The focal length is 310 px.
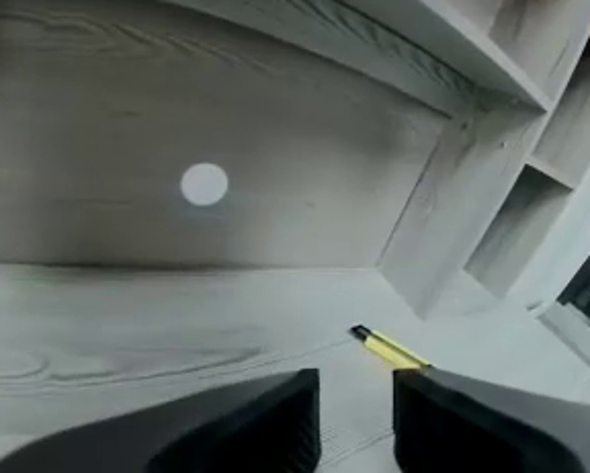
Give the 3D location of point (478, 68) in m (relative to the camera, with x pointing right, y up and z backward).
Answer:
(0.179, 0.173, -0.251)

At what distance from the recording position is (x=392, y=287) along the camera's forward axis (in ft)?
1.560

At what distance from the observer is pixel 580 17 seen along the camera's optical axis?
0.680 feet

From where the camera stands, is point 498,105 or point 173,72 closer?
point 173,72

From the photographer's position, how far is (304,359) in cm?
31.7

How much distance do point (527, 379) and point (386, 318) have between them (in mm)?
242

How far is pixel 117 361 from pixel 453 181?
0.435 meters

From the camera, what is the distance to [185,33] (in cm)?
23.8

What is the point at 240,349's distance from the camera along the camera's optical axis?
0.308 m

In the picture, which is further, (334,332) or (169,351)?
(334,332)

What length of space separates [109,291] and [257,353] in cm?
16.8

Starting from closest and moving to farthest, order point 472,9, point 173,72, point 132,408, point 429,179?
1. point 132,408
2. point 173,72
3. point 472,9
4. point 429,179

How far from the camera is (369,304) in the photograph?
16.78 inches

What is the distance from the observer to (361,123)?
0.350 metres

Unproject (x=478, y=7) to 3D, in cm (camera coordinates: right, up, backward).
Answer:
(22.4, 30.1, -29.4)

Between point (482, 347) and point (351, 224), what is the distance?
0.914ft

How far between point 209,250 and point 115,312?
0.129m

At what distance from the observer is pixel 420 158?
41.2 centimetres

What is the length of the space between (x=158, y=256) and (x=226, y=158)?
14.3 cm

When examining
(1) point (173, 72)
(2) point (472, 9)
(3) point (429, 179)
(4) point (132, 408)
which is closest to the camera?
(4) point (132, 408)

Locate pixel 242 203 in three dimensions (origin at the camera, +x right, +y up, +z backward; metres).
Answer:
(-0.061, 0.038, -0.363)

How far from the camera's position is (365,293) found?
1.462 ft

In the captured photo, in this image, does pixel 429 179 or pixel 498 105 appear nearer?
pixel 498 105
